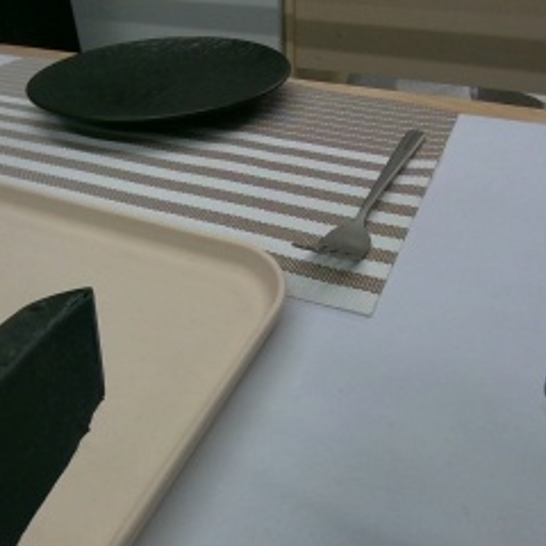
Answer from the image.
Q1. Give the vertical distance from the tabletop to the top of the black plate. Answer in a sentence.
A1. Measured up from the tabletop, the highest point of the black plate is at 2.3 cm.

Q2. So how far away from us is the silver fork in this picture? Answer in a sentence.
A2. Along the camera's viewing axis, the silver fork is 24.8 cm out.

